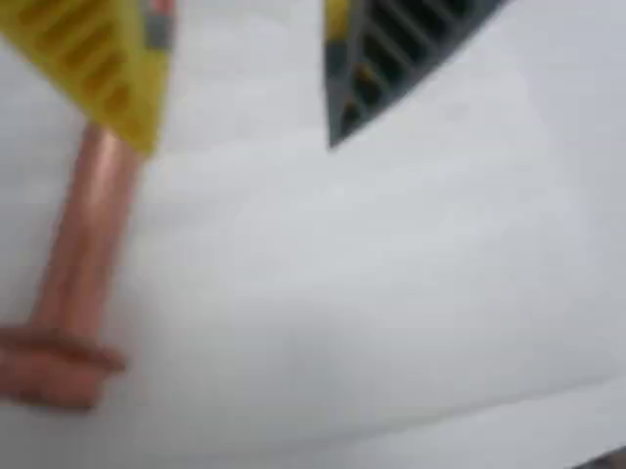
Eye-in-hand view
Query: How far away from the viewer does point (182, 400) sit, in centimetres? Round it. Leave out the unit.
Result: 18
